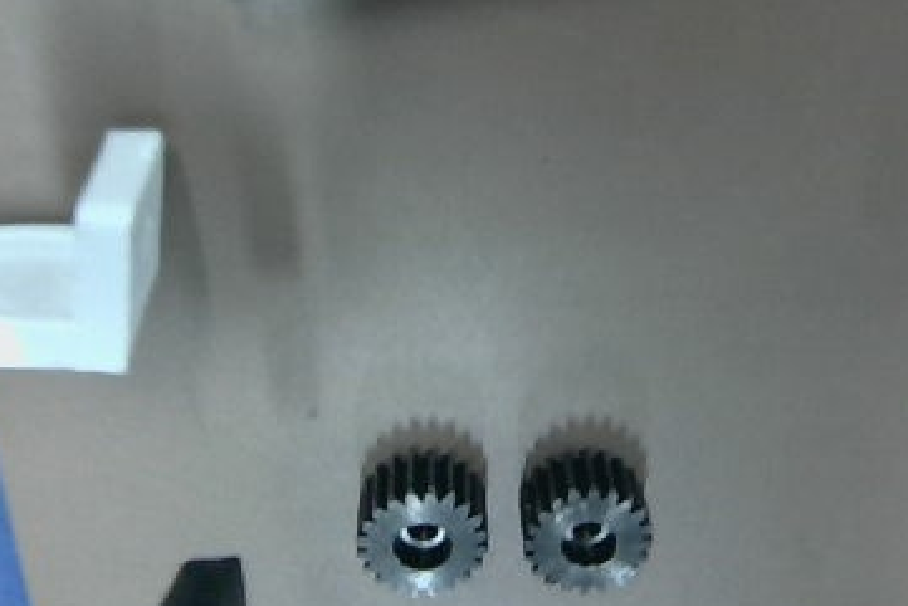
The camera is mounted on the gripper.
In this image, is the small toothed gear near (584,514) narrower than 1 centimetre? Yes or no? No
